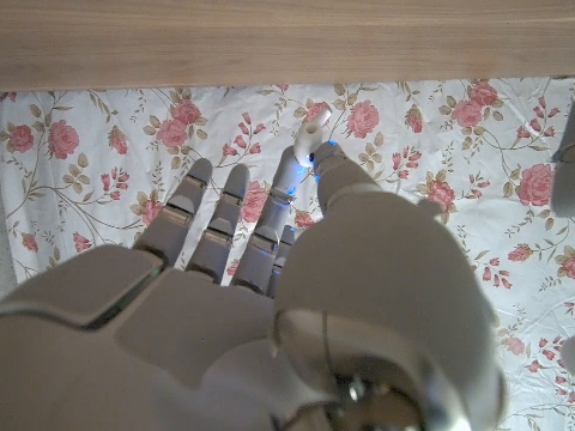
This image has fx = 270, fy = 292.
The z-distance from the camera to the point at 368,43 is 0.40 meters.
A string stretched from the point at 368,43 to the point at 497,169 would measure 0.38 meters.
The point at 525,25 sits 0.40 meters from the camera.
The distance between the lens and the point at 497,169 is 0.57 meters.
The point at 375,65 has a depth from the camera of 0.47 meters.
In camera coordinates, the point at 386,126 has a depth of 0.55 meters.
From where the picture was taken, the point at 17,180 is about 0.49 meters away.
